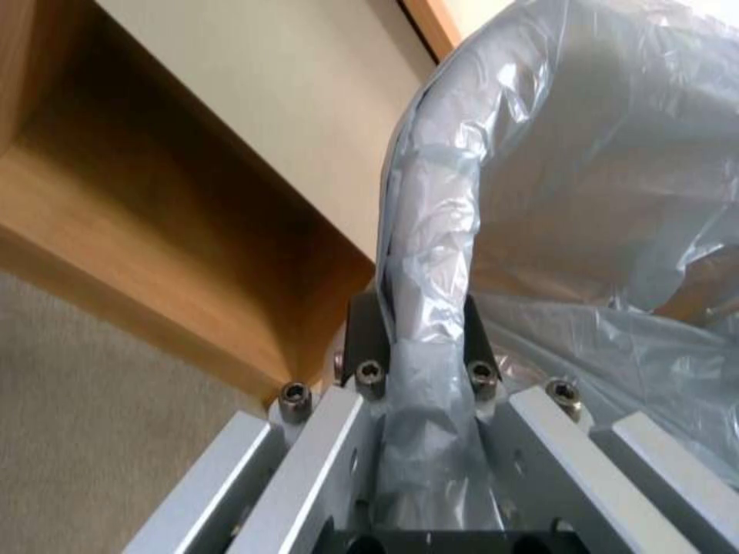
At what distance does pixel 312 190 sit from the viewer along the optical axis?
0.345 meters

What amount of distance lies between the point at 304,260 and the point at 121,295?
0.955 ft

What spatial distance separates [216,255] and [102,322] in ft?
0.462

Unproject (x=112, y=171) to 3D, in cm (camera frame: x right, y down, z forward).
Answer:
(-30.0, -9.0, 43.4)

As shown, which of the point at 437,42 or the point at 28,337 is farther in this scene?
the point at 28,337

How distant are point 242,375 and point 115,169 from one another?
9.47 inches

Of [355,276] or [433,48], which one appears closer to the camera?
[433,48]

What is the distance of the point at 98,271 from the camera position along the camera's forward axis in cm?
38.0

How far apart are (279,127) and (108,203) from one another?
9.67 inches

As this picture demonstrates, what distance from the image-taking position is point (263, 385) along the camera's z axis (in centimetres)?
51.8

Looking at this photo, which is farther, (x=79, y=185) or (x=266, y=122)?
(x=79, y=185)

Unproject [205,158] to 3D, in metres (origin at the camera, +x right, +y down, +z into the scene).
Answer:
(-0.248, -0.132, 0.566)

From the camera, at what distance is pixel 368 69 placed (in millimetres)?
281

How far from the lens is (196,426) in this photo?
467 millimetres

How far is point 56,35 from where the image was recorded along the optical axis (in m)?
0.332

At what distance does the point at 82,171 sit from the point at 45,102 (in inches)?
2.59

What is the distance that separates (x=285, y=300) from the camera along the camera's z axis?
57.6 cm

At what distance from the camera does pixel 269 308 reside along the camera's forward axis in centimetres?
54.3

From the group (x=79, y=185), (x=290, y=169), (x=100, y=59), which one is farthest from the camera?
(x=100, y=59)

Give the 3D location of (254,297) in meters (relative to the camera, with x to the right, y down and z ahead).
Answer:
(-0.163, 0.023, 0.530)

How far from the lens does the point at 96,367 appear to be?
1.327 ft

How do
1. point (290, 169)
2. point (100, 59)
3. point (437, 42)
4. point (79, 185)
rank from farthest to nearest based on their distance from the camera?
point (100, 59) > point (79, 185) > point (290, 169) > point (437, 42)

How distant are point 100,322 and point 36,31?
232 mm
